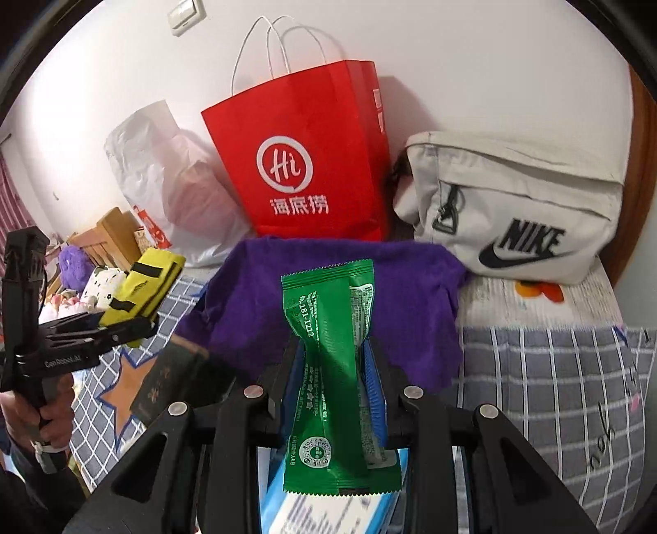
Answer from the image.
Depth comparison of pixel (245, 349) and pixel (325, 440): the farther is pixel (245, 349).
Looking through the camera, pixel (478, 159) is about 229 millimeters away.
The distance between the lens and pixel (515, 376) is 201 millimeters.
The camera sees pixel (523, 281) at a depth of 279 millimeters.
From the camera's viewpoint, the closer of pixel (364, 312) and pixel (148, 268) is pixel (364, 312).
